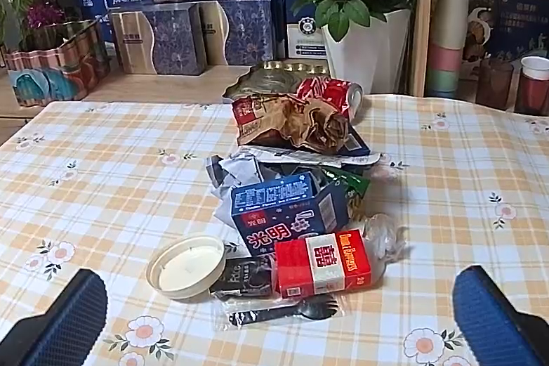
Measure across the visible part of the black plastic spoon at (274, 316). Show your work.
Actual span ≈ 10.6 cm
Edge pixels: (230, 325), (337, 304)
Span in the image = √((337 − 230)² + (325 − 304)²) = 109 px
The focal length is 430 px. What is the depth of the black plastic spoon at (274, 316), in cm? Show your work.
Depth = focal length × actual span ÷ span in the image = 430 × 10.6 ÷ 109 = 41.8 cm
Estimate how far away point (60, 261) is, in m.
0.47
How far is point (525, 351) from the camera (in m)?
0.07
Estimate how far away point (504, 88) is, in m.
0.75
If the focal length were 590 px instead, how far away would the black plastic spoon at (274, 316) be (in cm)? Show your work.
Depth = focal length × actual span ÷ span in the image = 590 × 10.6 ÷ 109 = 57.4 cm
